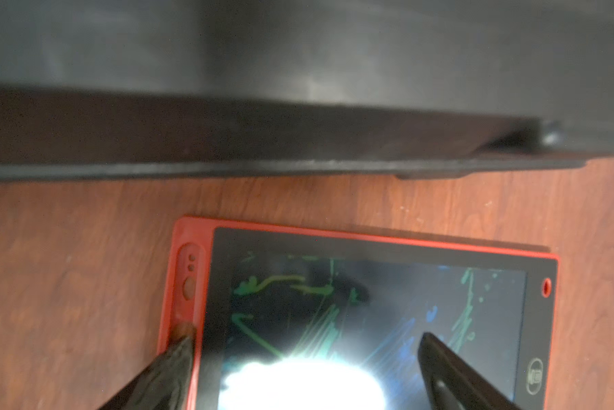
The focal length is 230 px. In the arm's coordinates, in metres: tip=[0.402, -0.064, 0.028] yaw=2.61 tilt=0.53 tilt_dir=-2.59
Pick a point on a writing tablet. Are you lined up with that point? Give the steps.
Writing tablet: pixel (375, 302)
Where the gripper would land: (303, 330)
Offset right in the picture ~ 0.037 m
Offset up in the picture ~ 0.009 m
Picture right, in the arm's axes = (cos(yaw), sin(yaw)) = (cos(2.61), sin(2.61)) = (-0.862, 0.507)
Picture up, in the arm's axes = (-sin(yaw), cos(yaw)) = (-0.507, -0.862)
Move = offset right * picture right + offset up * picture up = 0.037 * (-0.862, 0.507) + 0.009 * (-0.507, -0.862) = (-0.036, 0.011) m
Target = tip + move = (0.402, -0.064) + (-0.036, 0.011) = (0.366, -0.053) m
Length of the move = sqrt((-0.036)**2 + 0.011**2) = 0.038 m
Lined up (within 0.02 m)? 0.038 >= 0.02, so no
